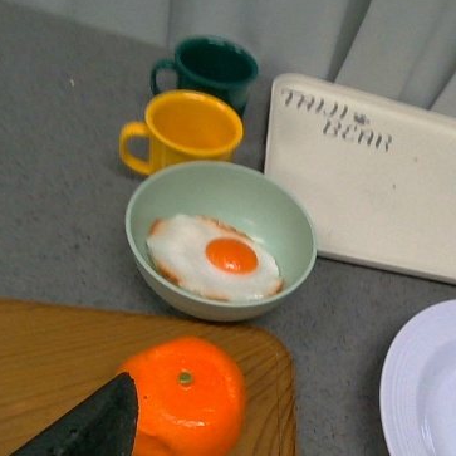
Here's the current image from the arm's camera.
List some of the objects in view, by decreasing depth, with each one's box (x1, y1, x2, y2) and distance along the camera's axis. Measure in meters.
1. dark green mug: [151, 36, 259, 116], 0.485 m
2. yellow mug: [119, 89, 244, 176], 0.413 m
3. green bowl: [126, 161, 317, 322], 0.399 m
4. fried egg: [147, 215, 284, 301], 0.364 m

